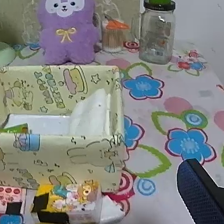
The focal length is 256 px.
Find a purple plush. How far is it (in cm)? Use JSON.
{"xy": [66, 22], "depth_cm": 55.5}
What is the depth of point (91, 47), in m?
0.578
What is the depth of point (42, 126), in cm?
40.0
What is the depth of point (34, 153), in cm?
25.7
